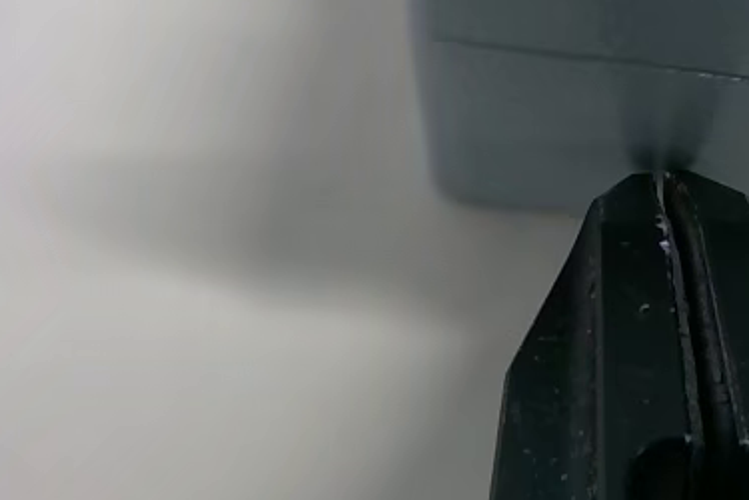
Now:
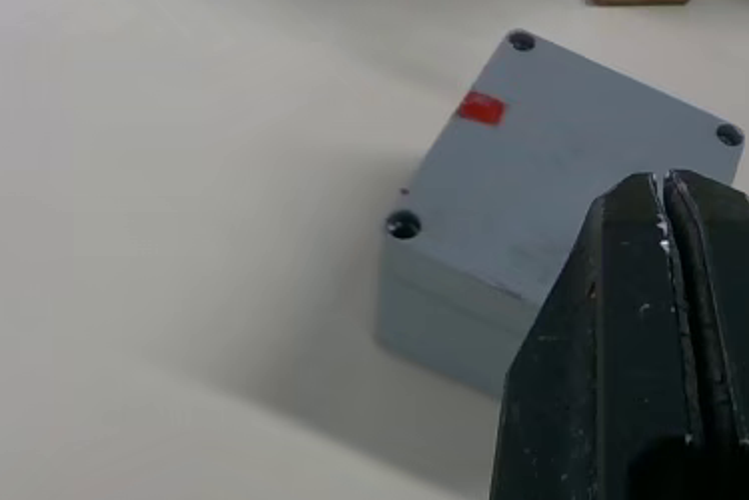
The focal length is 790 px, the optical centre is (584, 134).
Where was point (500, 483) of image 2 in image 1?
on the gripper
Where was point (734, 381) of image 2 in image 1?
on the gripper
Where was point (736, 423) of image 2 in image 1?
on the gripper
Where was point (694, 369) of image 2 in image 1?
on the gripper
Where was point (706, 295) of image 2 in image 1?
on the gripper
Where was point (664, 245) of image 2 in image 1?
on the gripper
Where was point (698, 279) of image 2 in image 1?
on the gripper
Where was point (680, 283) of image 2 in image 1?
on the gripper
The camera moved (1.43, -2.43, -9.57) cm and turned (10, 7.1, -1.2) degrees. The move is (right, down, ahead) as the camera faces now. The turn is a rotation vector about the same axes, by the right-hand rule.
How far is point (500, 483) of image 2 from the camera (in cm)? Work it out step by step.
In image 1: it moves with the camera, so can't triangulate
Depth: about 5.9 cm
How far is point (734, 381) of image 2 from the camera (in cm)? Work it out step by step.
In image 1: it moves with the camera, so can't triangulate
Depth: about 5.9 cm
